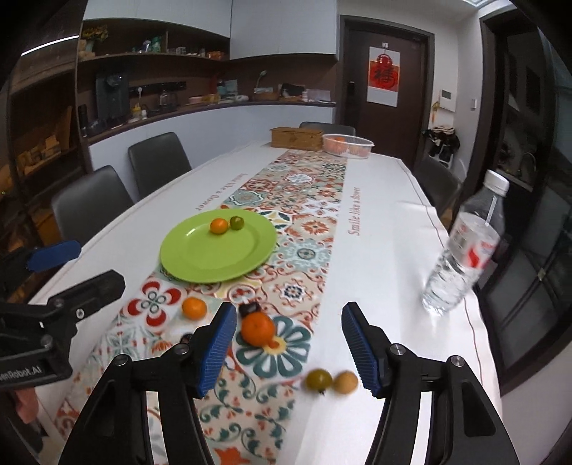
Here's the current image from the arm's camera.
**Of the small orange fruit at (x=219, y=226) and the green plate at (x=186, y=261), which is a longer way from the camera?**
It's the small orange fruit.

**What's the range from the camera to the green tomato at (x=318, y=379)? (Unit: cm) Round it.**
About 19 cm from the camera.

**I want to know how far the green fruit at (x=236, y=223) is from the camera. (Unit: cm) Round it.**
Its depth is about 42 cm.

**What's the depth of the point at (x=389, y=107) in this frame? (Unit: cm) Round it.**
The point at (x=389, y=107) sits about 182 cm away.

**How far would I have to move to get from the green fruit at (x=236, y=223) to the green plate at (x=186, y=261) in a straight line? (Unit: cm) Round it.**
Around 12 cm, point to point.

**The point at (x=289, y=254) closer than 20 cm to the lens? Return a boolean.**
False

